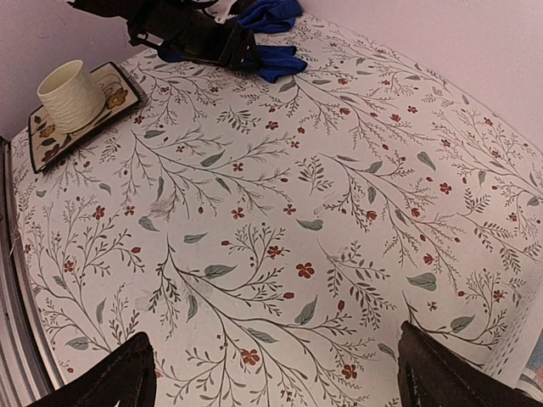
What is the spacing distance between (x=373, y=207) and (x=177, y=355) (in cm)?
24.8

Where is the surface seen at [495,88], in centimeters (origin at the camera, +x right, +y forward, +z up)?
(37.2, 35.9, 18.9)

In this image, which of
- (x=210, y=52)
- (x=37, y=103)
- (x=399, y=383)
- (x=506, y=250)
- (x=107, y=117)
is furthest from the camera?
(x=37, y=103)

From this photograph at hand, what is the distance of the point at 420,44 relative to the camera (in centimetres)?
42.7

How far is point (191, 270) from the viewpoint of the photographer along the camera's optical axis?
0.273m

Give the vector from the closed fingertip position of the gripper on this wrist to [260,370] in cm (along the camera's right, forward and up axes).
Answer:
(-1.2, 12.8, -9.4)

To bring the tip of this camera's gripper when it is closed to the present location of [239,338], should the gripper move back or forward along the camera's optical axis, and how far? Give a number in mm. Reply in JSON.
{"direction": "forward", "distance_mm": 144}

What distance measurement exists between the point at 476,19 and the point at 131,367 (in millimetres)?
553

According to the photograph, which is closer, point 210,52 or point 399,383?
point 399,383

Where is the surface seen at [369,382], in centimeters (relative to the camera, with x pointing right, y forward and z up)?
(8.4, 20.9, -15.8)

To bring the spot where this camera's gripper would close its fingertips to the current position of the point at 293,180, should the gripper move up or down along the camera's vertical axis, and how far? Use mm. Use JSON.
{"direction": "up", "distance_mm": 76}

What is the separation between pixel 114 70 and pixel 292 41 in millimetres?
348

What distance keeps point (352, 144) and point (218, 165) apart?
16.8 cm

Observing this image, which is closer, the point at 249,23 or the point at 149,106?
the point at 149,106

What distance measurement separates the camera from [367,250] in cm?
27.6

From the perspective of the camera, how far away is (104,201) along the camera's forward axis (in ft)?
1.057

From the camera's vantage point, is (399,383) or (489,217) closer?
(399,383)

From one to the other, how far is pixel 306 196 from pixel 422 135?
19.5 cm

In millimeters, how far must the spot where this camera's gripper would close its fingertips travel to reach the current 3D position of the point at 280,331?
159

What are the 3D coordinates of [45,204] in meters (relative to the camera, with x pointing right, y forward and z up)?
(-0.326, 0.326, -0.005)

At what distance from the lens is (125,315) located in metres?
0.248

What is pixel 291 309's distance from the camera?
250 mm

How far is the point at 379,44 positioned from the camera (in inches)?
19.33

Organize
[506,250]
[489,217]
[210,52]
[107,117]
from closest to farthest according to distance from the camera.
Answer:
[506,250], [489,217], [210,52], [107,117]

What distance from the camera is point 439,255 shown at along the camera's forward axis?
0.266 metres

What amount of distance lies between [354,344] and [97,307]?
0.259m

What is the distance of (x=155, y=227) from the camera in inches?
11.83
